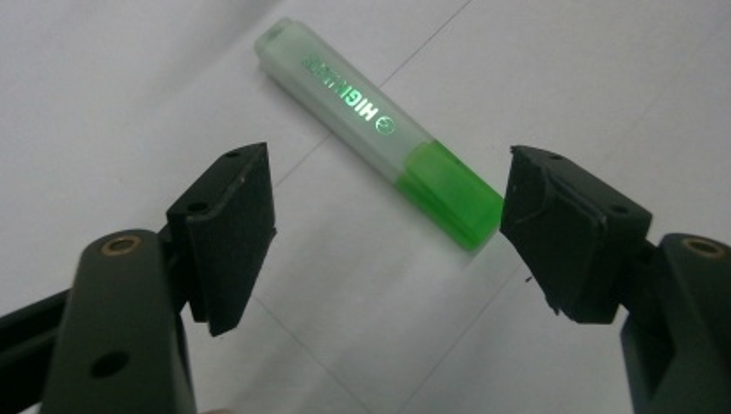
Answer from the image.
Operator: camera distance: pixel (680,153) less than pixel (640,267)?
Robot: Nope
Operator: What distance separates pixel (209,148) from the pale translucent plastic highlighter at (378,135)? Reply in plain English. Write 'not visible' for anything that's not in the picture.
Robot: Around 7.0cm, point to point.
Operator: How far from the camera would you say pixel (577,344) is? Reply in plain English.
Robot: Roughly 14.4cm from the viewpoint.
